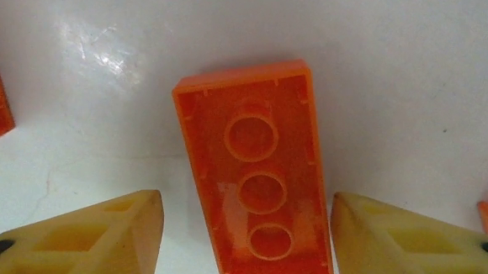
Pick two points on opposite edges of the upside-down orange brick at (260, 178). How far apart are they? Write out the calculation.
Real size ≈ 3.2 cm
Endpoints: (196, 187), (322, 171)
Size in pixels = √((322 - 196)² + (187 - 171)²) = 127 px
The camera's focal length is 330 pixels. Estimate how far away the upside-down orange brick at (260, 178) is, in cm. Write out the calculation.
Depth = focal length · real size / size in pixels = 330 · 3.2 / 127 = 8.3 cm
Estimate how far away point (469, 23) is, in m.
0.080
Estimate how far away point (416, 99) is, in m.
0.088
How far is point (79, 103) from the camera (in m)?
0.092
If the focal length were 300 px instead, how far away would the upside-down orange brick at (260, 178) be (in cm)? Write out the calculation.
Depth = focal length · real size / size in pixels = 300 · 3.2 / 127 = 7.6 cm
